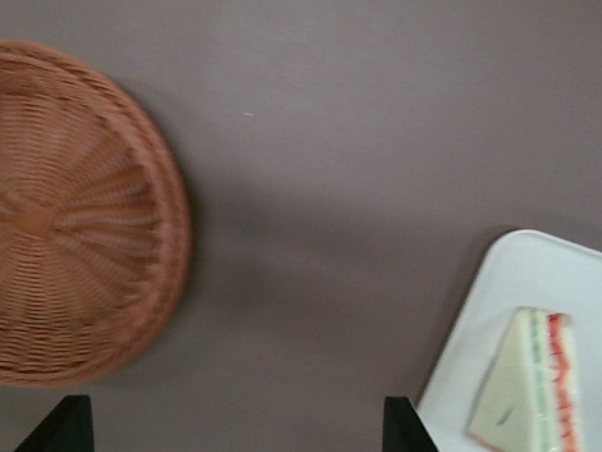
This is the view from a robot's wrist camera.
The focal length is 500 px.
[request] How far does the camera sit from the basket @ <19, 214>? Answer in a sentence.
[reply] The camera sees the basket @ <19, 214> at a depth of 43.9 cm.
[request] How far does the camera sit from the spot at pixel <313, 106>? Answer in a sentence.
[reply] The camera sees the spot at pixel <313, 106> at a depth of 43.3 cm.
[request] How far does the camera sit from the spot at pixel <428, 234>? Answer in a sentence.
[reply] The camera sees the spot at pixel <428, 234> at a depth of 45.7 cm.
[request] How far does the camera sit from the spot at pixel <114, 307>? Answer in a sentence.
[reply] The camera sees the spot at pixel <114, 307> at a depth of 45.3 cm.
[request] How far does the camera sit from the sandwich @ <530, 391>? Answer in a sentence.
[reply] The camera sees the sandwich @ <530, 391> at a depth of 41.4 cm.
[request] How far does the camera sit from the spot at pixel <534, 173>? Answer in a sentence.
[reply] The camera sees the spot at pixel <534, 173> at a depth of 44.5 cm.
